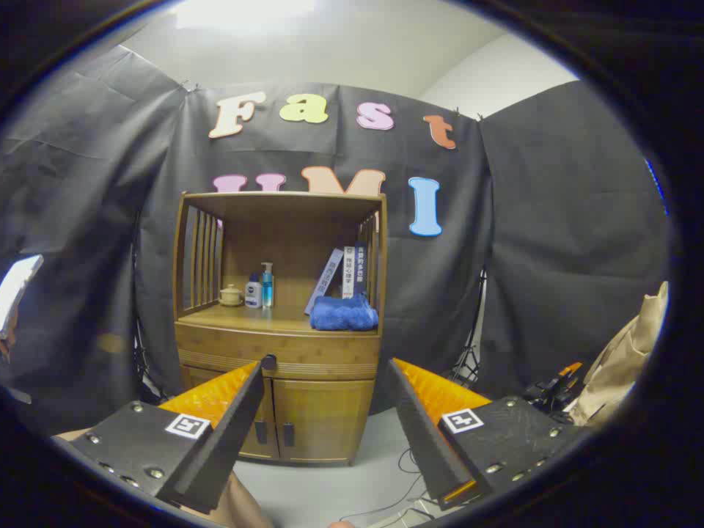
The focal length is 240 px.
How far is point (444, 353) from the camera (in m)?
1.03
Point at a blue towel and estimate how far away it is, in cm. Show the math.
Position in the image: (340, 314)
Opposite edges: (312, 313), (376, 313)
Apparent size = 376 - 312 = 64 px
Real size ≈ 16.0 cm
Distance = focal length × real size / apparent size = 240 × 16.0 / 64 = 60.0 cm
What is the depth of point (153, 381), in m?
0.85
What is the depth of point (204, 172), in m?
0.88
